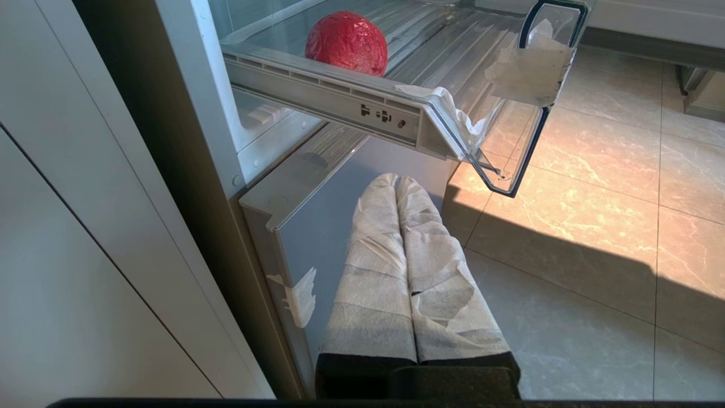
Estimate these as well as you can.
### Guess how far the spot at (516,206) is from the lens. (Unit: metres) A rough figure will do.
Around 1.49 m.

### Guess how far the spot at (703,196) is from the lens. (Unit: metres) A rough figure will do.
Around 1.54 m.

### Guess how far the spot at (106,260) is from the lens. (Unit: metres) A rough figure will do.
Around 0.27 m.

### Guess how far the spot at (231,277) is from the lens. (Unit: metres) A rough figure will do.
Around 0.43 m.

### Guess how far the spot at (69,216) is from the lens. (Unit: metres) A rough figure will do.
Around 0.24 m.

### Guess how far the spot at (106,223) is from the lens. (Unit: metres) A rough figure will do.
Around 0.26 m.

